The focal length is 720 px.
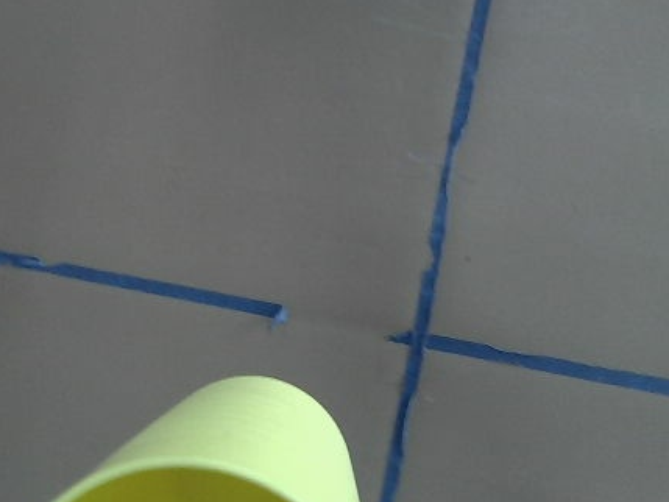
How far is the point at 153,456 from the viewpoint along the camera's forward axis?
6.18 inches

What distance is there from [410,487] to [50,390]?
10.11 inches

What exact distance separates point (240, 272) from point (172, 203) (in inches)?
2.70

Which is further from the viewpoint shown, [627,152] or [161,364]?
[161,364]

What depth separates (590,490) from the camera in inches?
18.17

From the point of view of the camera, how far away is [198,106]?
0.493m

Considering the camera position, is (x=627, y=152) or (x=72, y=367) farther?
(x=72, y=367)

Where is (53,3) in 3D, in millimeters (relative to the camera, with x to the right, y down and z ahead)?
(-204, -180, 507)

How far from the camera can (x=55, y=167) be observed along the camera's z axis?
0.506 meters

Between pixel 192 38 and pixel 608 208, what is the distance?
29.9 centimetres

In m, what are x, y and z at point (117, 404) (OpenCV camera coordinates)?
(-0.151, 0.107, 0.500)

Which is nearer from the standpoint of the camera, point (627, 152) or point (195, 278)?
point (627, 152)

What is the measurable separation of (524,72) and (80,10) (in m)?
0.314

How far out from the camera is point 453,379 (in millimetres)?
472

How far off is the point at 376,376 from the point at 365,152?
148 mm

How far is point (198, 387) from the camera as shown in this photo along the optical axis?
1.617ft

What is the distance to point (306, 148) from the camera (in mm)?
484

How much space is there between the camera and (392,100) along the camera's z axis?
47.7 centimetres

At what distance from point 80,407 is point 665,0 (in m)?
0.472

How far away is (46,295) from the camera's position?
50.7 centimetres

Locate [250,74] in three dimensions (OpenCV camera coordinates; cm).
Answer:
(-5.8, -12.2, 48.9)
